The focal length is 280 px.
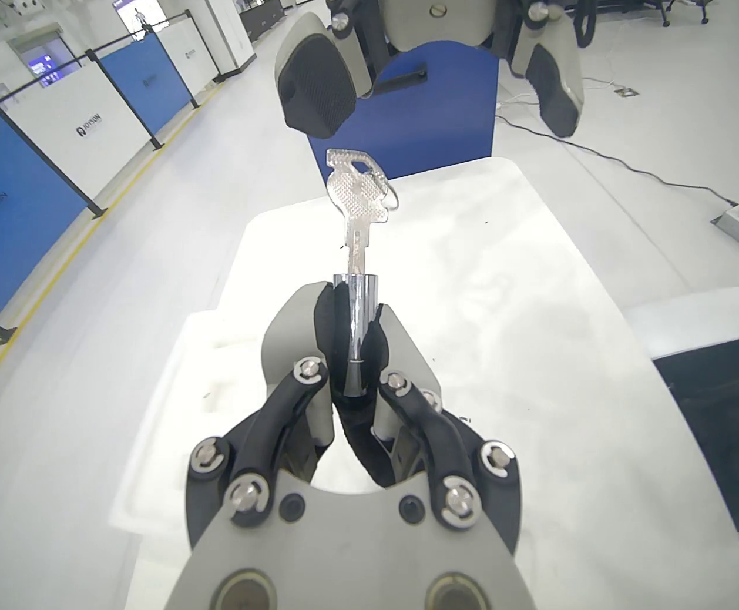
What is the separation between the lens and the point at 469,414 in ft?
1.014

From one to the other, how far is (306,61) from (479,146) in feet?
2.060

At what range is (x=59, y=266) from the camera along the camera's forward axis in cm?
212.3

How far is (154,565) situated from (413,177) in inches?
29.33

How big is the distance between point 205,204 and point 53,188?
1553 mm

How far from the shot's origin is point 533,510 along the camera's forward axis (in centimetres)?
24.7

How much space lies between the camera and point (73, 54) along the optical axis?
118.20 inches

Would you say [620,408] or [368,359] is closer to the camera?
[368,359]

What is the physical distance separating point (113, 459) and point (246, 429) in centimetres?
148.7

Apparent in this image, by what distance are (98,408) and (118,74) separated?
12.817 feet

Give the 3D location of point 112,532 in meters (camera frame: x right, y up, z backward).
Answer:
(-0.913, -0.809, -0.843)

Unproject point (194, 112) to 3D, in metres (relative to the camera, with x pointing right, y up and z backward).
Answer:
(-2.629, 2.913, -3.979)

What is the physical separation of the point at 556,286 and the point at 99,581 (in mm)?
1550

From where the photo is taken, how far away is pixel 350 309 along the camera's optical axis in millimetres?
107

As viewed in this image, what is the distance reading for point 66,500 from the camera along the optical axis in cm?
93.5

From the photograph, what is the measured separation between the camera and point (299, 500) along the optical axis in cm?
5.9

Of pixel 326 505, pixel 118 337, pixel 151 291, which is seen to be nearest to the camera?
pixel 326 505

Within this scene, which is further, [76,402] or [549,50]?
[76,402]

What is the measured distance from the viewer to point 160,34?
11.201 ft

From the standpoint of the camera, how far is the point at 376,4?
5.10 inches

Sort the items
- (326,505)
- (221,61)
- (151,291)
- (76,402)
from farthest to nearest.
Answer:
(221,61) > (151,291) > (76,402) > (326,505)

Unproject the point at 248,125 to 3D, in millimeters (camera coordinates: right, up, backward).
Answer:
(-1324, 1967, -2964)

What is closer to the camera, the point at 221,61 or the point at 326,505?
the point at 326,505
